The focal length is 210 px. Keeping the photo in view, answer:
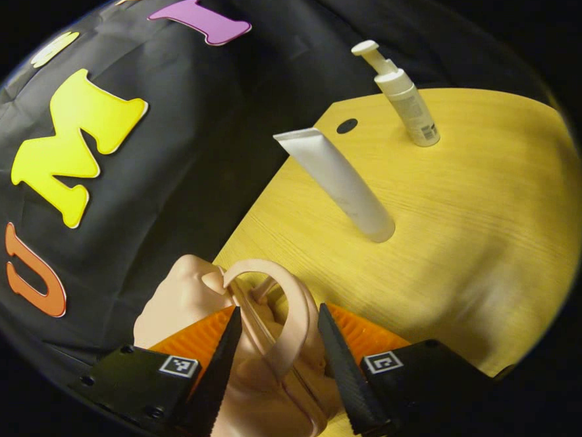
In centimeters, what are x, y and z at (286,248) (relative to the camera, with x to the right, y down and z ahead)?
(-0.7, 5.5, 33.0)

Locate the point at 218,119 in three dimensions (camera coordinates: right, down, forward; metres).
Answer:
(-0.154, -0.241, 0.382)

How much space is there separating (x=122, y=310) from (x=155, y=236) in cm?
31.7

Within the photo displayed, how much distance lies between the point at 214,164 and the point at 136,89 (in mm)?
278

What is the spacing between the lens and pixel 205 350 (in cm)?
7.3

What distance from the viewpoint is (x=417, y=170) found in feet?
0.844

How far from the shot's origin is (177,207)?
1.326 feet

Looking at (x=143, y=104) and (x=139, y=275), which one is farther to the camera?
(x=139, y=275)

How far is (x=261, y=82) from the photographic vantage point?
1.387ft

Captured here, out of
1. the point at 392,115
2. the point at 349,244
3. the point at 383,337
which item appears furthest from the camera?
the point at 392,115

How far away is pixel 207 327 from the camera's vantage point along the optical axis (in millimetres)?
98

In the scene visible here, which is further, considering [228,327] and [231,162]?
[231,162]

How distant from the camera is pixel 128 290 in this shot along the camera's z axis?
1.310 ft

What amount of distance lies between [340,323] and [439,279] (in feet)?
0.445

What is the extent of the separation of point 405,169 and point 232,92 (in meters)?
0.408

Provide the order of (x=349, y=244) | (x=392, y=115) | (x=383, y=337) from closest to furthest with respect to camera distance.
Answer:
(x=383, y=337) < (x=349, y=244) < (x=392, y=115)

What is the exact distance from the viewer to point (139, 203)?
1.168 ft

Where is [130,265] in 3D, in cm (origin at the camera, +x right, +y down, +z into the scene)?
(-39.1, 13.0, 38.5)

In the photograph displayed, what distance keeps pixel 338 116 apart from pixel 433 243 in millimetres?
458

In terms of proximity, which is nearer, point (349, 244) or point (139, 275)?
point (349, 244)

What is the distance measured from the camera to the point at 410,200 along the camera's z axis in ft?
0.796

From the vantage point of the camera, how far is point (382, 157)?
0.319 metres

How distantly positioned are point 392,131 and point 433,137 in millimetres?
110
